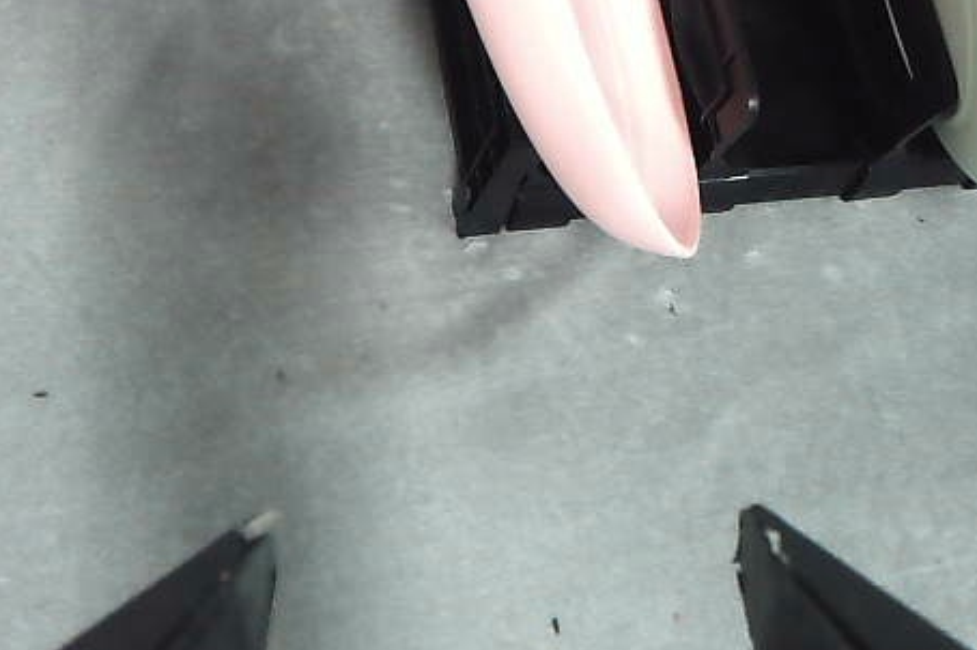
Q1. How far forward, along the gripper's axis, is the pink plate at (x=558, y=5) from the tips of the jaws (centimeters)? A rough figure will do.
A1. 12 centimetres.

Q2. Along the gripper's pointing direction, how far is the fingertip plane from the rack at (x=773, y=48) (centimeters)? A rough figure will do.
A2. 31 centimetres.

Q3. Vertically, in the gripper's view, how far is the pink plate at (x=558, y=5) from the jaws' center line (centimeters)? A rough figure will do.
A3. Up: 6 centimetres.

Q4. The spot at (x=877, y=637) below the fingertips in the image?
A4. Yes.

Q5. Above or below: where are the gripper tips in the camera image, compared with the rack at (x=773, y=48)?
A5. Below.

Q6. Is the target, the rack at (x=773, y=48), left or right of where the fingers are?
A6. Right.

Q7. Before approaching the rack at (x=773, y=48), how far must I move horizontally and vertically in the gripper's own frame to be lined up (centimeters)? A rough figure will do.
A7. Right: 11 centimetres and up: 3 centimetres.

